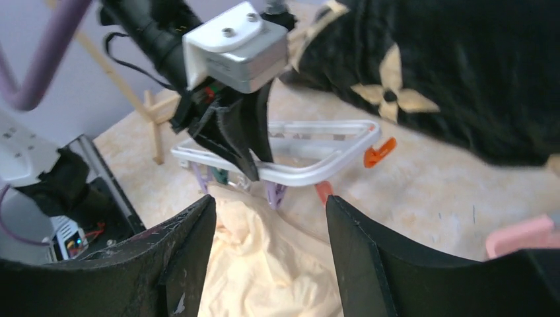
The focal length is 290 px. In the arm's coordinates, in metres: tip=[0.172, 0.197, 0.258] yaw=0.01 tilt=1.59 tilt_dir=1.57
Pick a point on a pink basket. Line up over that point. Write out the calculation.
Pink basket: at (531, 234)
Going straight down, the gripper lands at: (329, 315)
Error right in the picture ≈ 0.199 m
Error up in the picture ≈ 0.035 m
Picture right, in the arm's axes = (cos(yaw), sin(yaw)) = (cos(0.01), sin(0.01)) = (1.000, 0.010)
Picture up, in the arm's axes = (-sin(yaw), cos(yaw)) = (-0.010, 1.000)
Move = error right × picture right + error up × picture up = 0.199 × (1.000, 0.010) + 0.035 × (-0.010, 1.000) = (0.199, 0.037) m
Goal = tip + move = (0.172, 0.197) + (0.199, 0.037) = (0.371, 0.234) m
Length of the move = √(0.199² + 0.037²) = 0.202 m
Lined up to begin with (within 0.02 m)? 0.202 ≥ 0.02, so no
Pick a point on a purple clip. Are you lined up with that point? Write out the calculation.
Purple clip: at (275, 201)
Going straight down, the gripper lands at: (329, 315)
Error right in the picture ≈ -0.040 m
Error up in the picture ≈ 0.103 m
Picture right, in the arm's axes = (cos(yaw), sin(yaw)) = (cos(0.01), sin(0.01)) = (1.000, 0.010)
Picture up, in the arm's axes = (-sin(yaw), cos(yaw)) = (-0.010, 1.000)
Move = error right × picture right + error up × picture up = -0.040 × (1.000, 0.010) + 0.103 × (-0.010, 1.000) = (-0.041, 0.103) m
Goal = tip + move = (0.172, 0.197) + (-0.041, 0.103) = (0.131, 0.300) m
Length of the move = √((-0.041)² + 0.103²) = 0.111 m
Lined up (within 0.02 m)? 0.111 ≥ 0.02, so no
